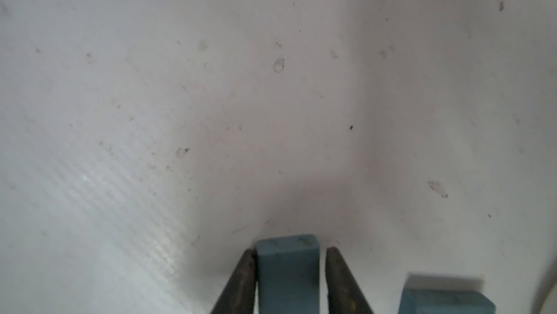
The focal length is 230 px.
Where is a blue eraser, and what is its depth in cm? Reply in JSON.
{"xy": [287, 254], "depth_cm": 7.8}
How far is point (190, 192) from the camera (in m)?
0.080
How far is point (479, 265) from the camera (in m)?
0.103
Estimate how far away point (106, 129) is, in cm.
7.4
